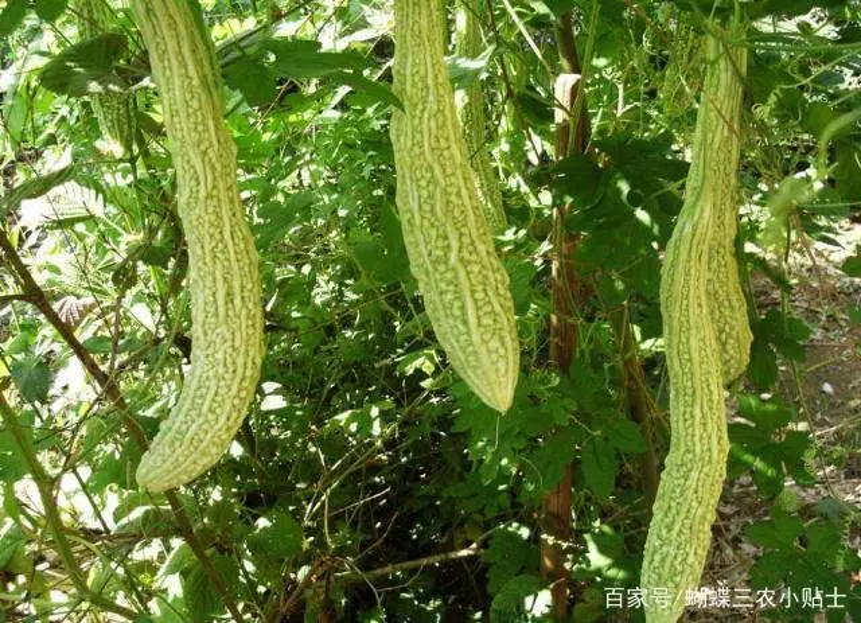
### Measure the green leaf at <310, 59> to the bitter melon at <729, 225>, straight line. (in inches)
14.3 inches

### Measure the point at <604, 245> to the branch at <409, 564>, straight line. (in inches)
26.1 inches

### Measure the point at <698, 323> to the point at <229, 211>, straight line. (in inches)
15.2 inches

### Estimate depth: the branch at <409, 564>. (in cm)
198.2 centimetres from the camera.

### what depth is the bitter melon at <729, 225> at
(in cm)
I'd estimate 119.5 centimetres.

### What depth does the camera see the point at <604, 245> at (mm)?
Approximately 1501 millimetres.

